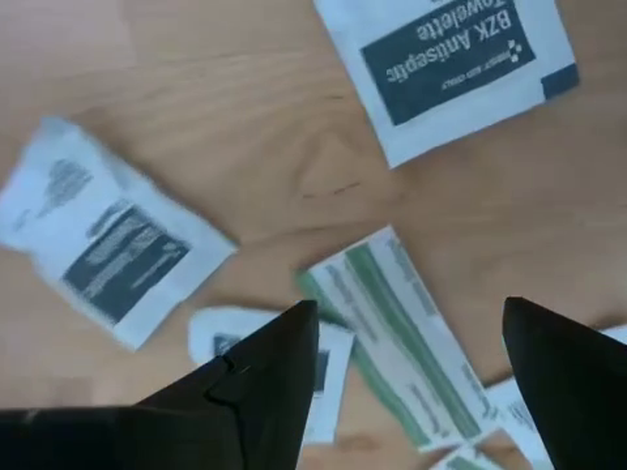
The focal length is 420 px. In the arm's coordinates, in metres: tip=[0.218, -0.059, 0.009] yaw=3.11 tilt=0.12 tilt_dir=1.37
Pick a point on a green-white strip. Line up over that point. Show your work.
Green-white strip: at (397, 332)
Where the gripper would land: (405, 279)
Gap right in the image ≈ -0.001 m
Gap up in the image ≈ -0.019 m
Image right, in the arm's axes = (cos(yaw), sin(yaw)) = (cos(3.11), sin(3.11)) = (-1.000, 0.032)
Image up, in the arm's axes = (-sin(yaw), cos(yaw)) = (-0.032, -1.000)
Move = gap right * image right + gap up * image up = -0.001 * (-1.000, 0.032) + (-0.019) * (-0.032, -1.000) = (0.002, 0.019) m
Goal = tip + move = (0.218, -0.059) + (0.002, 0.019) = (0.220, -0.040) m
Distance to move = sqrt(0.002^2 + 0.019^2) = 0.019 m
Already lined up (within 0.02 m)? 0.019 < 0.02, so yes
